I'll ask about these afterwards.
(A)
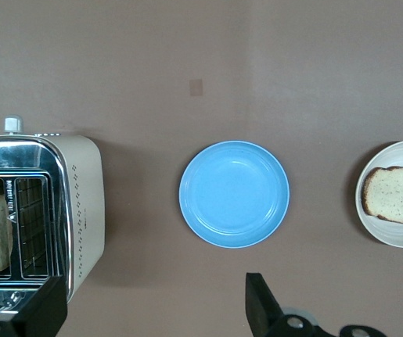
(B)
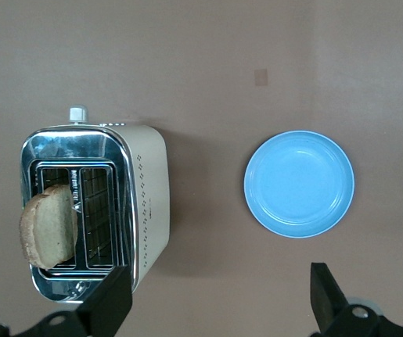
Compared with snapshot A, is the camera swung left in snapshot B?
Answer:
yes
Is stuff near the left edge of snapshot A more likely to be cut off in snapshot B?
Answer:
no
